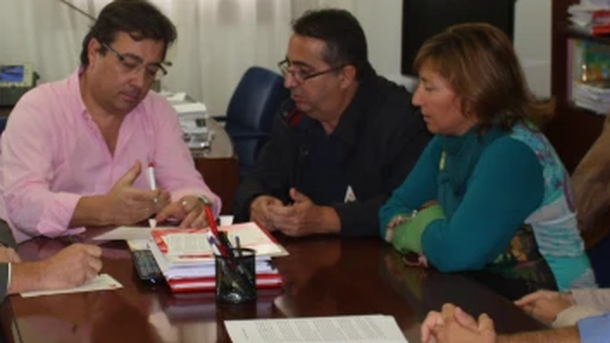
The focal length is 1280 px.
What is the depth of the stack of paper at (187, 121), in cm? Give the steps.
Endpoints: (180, 92), (206, 149)
True span ≈ 23.7 cm
Span in pixels = sqrt((206 - 180)^2 + (149 - 92)^2) = 63 px
Depth = focal length * true span / span in pixels = 1280 * 23.7 / 63 = 481.5 cm
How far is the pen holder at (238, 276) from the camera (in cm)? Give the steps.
Endpoints: (236, 248), (236, 304)
True span ≈ 10.8 cm
Span in pixels = 304 - 248 = 56 px
Depth = focal length * true span / span in pixels = 1280 * 10.8 / 56 = 246.9 cm
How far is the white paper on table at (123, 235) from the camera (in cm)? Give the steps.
Endpoints: (90, 236), (150, 233)
True span ≈ 14.6 cm
Span in pixels = sqrt((150 - 90)^2 + (236 - 233)^2) = 60 px
Depth = focal length * true span / span in pixels = 1280 * 14.6 / 60 = 311.5 cm
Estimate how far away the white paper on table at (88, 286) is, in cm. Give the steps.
Endpoints: (20, 293), (122, 284)
True span ≈ 21.0 cm
Span in pixels = sqrt((122 - 20)^2 + (293 - 284)^2) = 102 px
Depth = focal length * true span / span in pixels = 1280 * 21.0 / 102 = 263.5 cm
